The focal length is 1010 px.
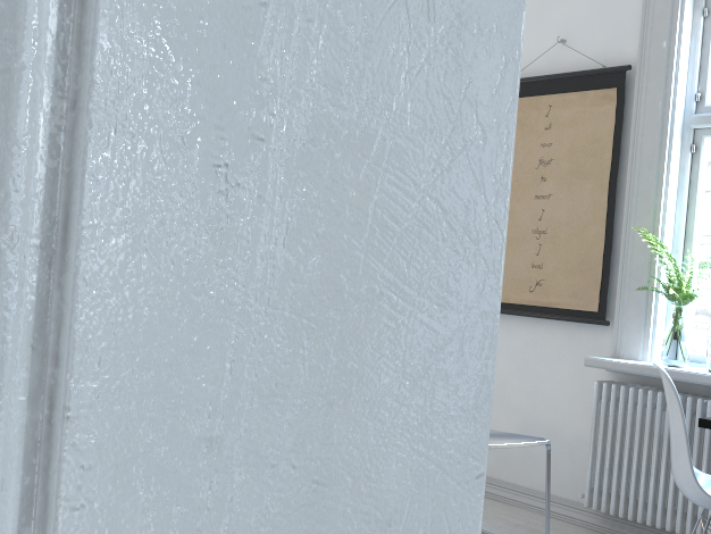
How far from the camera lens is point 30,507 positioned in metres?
0.19

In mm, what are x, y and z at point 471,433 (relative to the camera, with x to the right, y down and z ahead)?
(30, 43, 261)

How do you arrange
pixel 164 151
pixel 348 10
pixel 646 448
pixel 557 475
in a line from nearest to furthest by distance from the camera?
pixel 164 151, pixel 348 10, pixel 646 448, pixel 557 475

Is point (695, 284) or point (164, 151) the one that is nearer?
point (164, 151)

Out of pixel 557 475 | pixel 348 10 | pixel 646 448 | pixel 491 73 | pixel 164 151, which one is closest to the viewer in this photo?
pixel 164 151

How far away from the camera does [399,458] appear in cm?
24

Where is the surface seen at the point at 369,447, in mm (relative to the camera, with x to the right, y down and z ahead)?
(3, 42, 237)

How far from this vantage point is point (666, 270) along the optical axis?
14.2 feet

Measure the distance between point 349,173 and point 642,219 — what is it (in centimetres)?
432

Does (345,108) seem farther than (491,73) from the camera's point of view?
No

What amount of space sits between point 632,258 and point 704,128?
61 centimetres

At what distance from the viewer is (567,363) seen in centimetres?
463

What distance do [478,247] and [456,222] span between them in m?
0.01

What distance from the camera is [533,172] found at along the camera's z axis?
15.8ft

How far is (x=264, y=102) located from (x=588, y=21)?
471cm

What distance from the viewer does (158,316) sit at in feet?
0.65

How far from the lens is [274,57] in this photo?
0.70 feet

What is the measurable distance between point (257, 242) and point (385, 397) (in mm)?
53

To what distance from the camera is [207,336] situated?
0.21 m

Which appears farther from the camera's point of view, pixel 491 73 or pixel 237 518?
pixel 491 73

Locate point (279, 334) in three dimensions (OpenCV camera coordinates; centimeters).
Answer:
(-2, 1, 22)

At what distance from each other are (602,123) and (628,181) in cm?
30

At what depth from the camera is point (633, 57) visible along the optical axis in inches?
176
